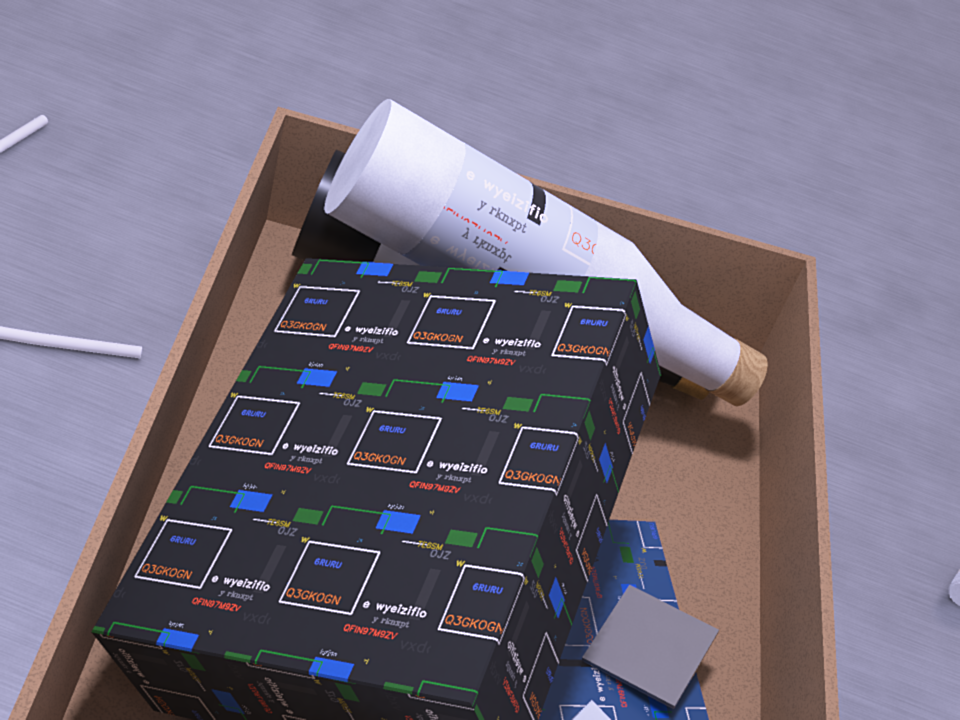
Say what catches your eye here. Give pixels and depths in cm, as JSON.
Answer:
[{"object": "tile", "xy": [651, 646], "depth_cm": 66.8}, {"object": "bottle", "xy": [516, 231], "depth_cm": 69.3}]

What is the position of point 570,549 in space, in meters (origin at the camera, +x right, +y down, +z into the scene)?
(0.034, 0.072, 0.576)

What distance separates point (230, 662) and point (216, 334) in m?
0.25

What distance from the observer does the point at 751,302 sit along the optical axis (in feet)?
2.75

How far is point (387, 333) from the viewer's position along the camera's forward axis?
2.089ft

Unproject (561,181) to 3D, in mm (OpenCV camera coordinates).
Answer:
(51, -112, 946)

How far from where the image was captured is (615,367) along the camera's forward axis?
1.989ft

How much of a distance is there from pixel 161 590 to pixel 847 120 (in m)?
0.69

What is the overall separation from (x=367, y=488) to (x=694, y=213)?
439 mm

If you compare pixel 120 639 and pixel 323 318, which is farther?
pixel 323 318

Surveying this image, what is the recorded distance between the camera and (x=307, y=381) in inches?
24.78

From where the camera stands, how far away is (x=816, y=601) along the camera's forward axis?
645 mm

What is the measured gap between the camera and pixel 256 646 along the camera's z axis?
542 mm

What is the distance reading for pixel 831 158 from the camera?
104.2 cm

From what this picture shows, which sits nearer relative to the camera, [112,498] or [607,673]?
[112,498]

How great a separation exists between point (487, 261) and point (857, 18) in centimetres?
63.1

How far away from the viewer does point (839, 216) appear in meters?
0.99
